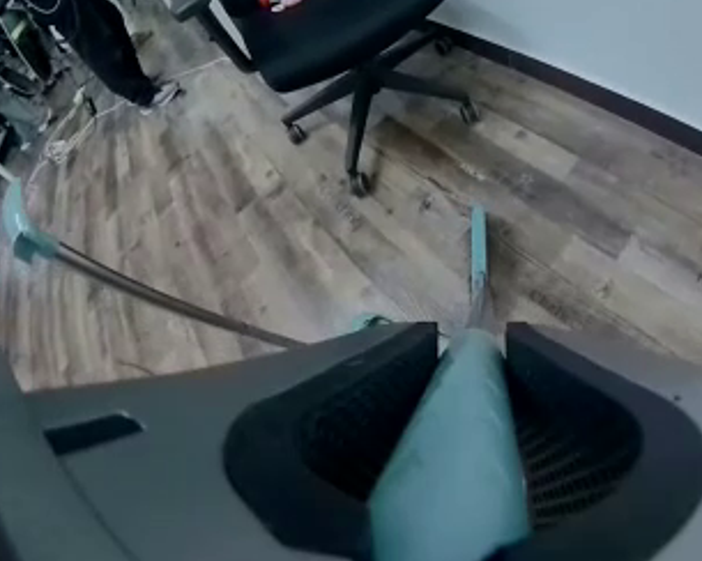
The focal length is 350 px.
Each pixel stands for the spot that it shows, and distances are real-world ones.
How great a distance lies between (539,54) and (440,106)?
0.361m

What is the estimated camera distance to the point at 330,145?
113.3 cm

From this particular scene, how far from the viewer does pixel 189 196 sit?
1.390 metres

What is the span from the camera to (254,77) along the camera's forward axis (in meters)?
1.542

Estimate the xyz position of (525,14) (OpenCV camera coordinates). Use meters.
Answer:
(0.438, -0.709, 0.664)

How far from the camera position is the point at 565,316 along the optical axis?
660 mm

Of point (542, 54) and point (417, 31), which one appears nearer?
point (542, 54)

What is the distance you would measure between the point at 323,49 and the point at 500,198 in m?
0.550

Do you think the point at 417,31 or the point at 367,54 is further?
the point at 417,31

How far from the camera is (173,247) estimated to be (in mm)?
1324

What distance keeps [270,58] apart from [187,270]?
31.45 inches

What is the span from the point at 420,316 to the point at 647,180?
0.655m

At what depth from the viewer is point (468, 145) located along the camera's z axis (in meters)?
0.885

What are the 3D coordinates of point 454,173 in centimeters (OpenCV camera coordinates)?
(27.1, -28.2, 88.3)

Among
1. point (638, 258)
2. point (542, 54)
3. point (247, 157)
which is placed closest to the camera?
point (638, 258)

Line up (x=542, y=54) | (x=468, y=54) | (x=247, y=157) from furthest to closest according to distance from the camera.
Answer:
1. (x=247, y=157)
2. (x=468, y=54)
3. (x=542, y=54)

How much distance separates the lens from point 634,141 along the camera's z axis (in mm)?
645

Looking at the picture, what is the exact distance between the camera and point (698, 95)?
1.408 feet

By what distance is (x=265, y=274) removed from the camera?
3.524 ft

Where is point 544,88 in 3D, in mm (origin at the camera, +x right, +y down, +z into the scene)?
(562, -562, 816)

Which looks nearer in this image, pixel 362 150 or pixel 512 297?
pixel 512 297

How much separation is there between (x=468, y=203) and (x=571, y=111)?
1.389ft

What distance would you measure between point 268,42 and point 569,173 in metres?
0.817
